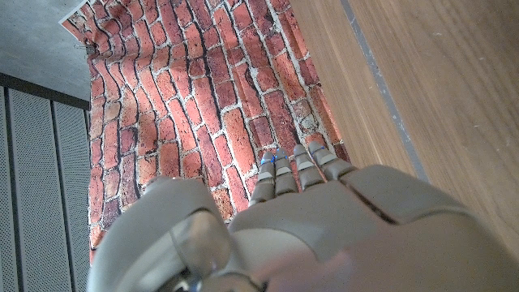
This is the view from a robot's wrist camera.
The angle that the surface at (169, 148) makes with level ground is 65 deg.
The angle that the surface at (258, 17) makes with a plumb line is 6 deg.
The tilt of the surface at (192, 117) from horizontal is 65 deg.
